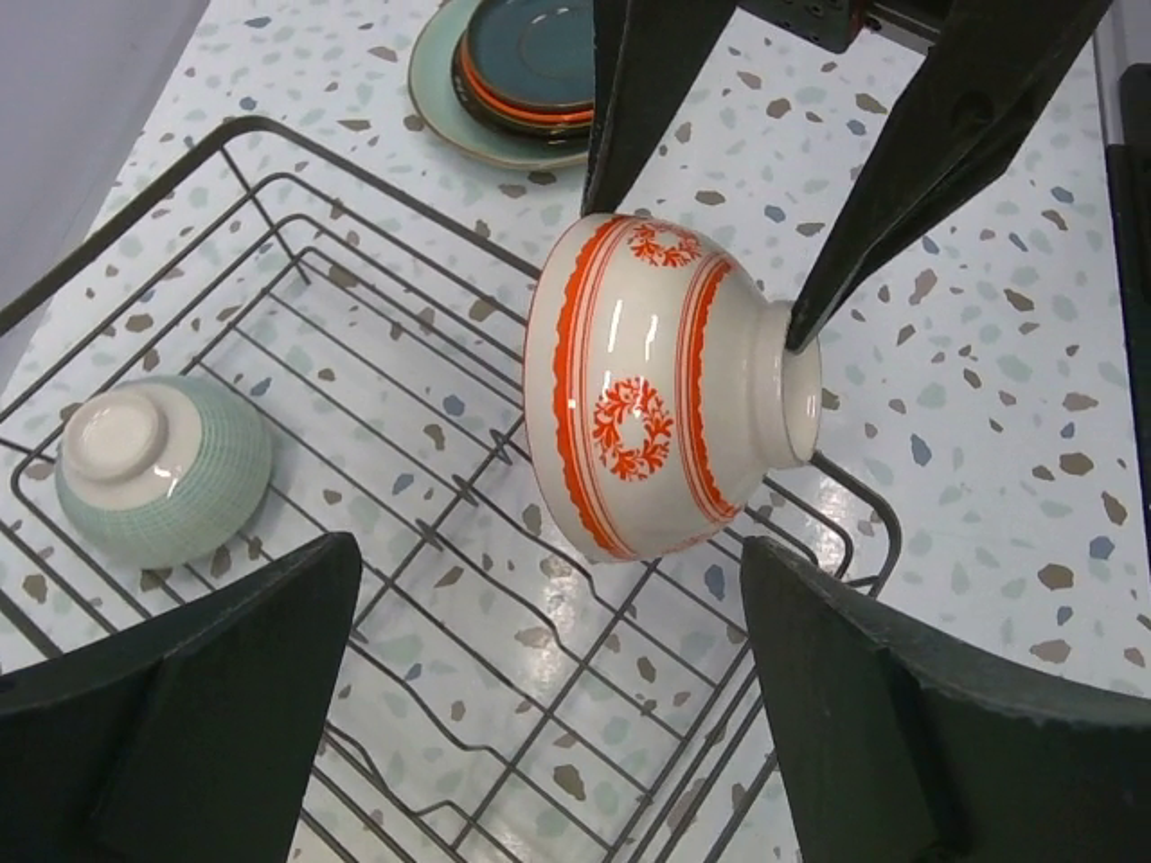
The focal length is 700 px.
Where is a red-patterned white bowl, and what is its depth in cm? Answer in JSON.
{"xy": [666, 391], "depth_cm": 18.1}
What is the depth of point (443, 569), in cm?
39.7
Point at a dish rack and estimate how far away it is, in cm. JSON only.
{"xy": [536, 705], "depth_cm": 36.6}
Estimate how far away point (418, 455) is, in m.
0.423
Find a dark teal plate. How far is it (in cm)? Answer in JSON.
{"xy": [529, 45], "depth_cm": 48.7}
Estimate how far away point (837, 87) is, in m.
0.518
